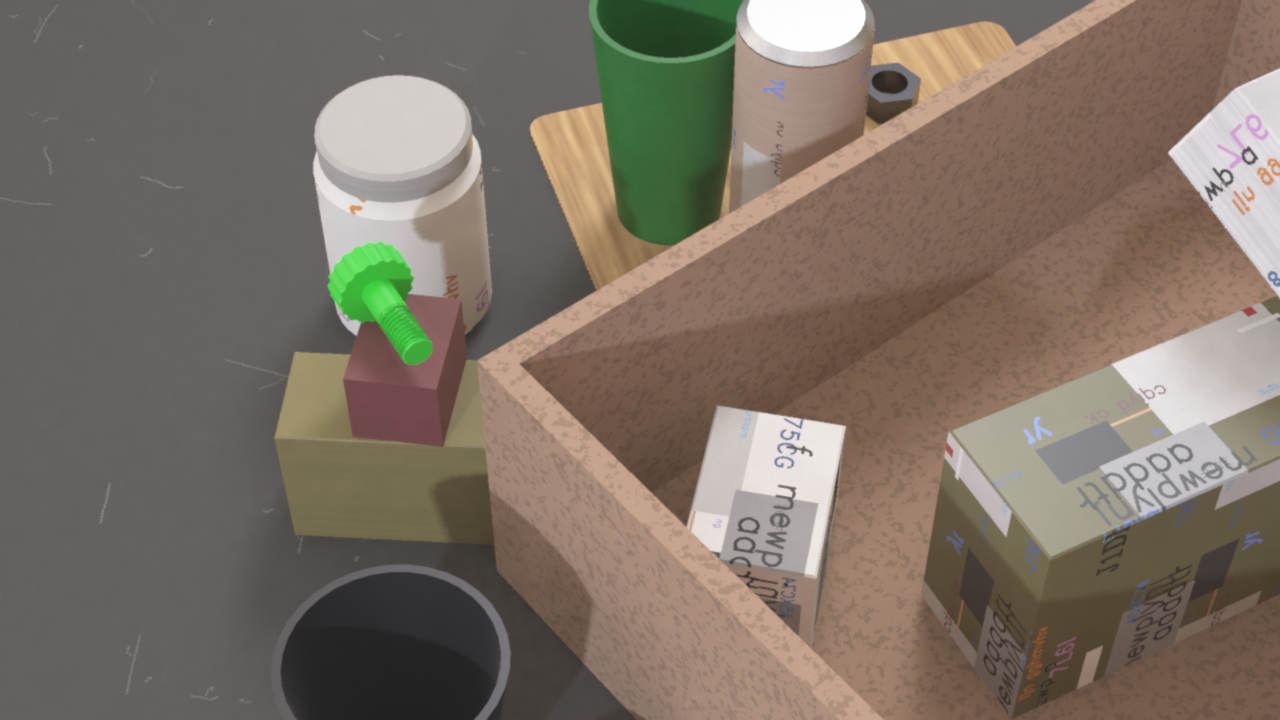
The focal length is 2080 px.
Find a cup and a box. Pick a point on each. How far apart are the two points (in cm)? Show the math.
Cup: pixel (666, 110), depth: about 83.3 cm
Box: pixel (771, 507), depth: about 72.5 cm
Gap in the image plane: about 15.5 cm
Depth gap = 83.3 - 72.5 = 10.8 cm
Distance = sqrt(gap in the image plane^2 + depth gap^2) = sqrt(15.5^2 + 10.8^2) = 18.9 cm
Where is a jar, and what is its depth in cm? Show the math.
Pixel: (406, 186)
Edge pixels: (320, 213), (483, 200)
Span in pixels = sqrt((483 - 320)^2 + (213 - 200)^2) = 164 px
True span: about 6.4 cm
Depth = focal length * true span / span in pixels = 2080 * 6.4 / 164 = 81.2 cm
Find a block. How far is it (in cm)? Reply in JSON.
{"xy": [404, 388], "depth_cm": 73.0}
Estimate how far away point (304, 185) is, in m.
0.929
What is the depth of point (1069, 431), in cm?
70.2
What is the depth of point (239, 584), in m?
0.785
